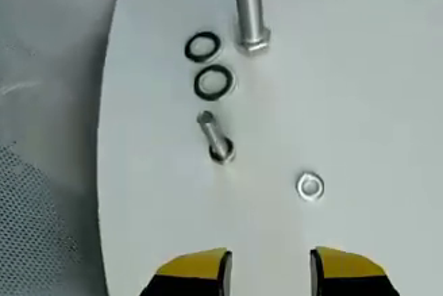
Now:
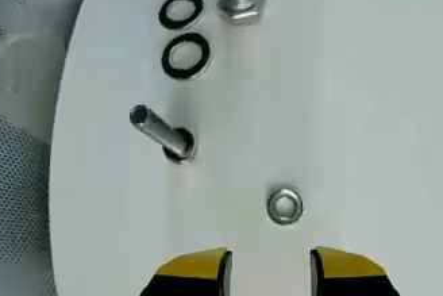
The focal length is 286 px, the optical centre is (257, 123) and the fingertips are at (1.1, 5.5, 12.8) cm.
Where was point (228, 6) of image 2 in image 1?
[244, 40]
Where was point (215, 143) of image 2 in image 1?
[248, 146]
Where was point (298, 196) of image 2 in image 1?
[320, 179]
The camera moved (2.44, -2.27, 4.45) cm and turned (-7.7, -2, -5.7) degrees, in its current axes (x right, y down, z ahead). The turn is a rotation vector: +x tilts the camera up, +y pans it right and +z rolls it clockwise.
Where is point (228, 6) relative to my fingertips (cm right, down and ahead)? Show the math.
Same point in image 1: (244, 40)
Lens distortion: small
Without the rotation = (244, 40) rotated by (7.7, 2, 5.7) degrees = (264, -4)
Parallax in x = 264 - 228 = 36 px
Pixels from centre = 264 - 257 = 7 px
Depth = (focal length * move right - pixels from centre * move ahead) / parallax = (286 * 2.44 - 7 * 4.45) / 36 = (697.84 - 31.15) / 36 = 666.69 / 36 = 18.5 cm
Right of the camera ≈ -2.0 cm
Down from the camera ≈ -8.1 cm
From the fingertips = (right, down, depth) - fingertips = (-2.0, -8.1, 18.5) - (1.1, 5.5, 12.8) = (-3.1, -13.6, 5.7) cm
Between the fingers? no
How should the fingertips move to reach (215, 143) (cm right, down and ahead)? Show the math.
Same point in image 1: (248, 146)
Lens distortion: small
Without the rotation = (248, 146) rotated by (7.7, 2, 5.7) degrees = (258, 107)
Parallax in x = 258 - 215 = 43 px
Pixels from centre = 258 - 257 = 1 px
Depth = (focal length * move right - pixels from centre * move ahead) / parallax = (286 * 2.44 - 1 * 4.45) / 43 = (697.84 - 4.45) / 43 = 693.39 / 43 = 16.1 cm
Right of the camera = (x - centre x) * depth / focal length = (215 - 257) * 16.1 / 286 = -2.4 cm
Down from the camera = (y - centre y) * depth / focal length = (143 - 123) * 16.1 / 286 = 1.1 cm
From the fingertips = (right, down, depth) - fingertips = (-2.4, 1.1, 16.1) - (1.1, 5.5, 12.8) = (-3.5, -4.4, 3.3) cm
Between the fingers? no
